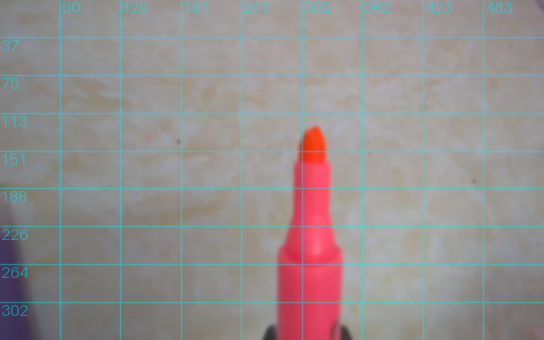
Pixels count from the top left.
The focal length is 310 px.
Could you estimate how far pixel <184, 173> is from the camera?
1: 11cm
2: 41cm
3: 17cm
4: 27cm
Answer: 4
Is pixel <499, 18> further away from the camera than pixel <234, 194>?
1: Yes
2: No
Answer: 1
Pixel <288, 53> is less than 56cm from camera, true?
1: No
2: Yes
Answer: 2
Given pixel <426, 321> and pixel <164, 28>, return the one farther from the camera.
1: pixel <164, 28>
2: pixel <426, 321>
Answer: 1
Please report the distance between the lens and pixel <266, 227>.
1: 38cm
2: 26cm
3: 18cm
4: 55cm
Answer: 2
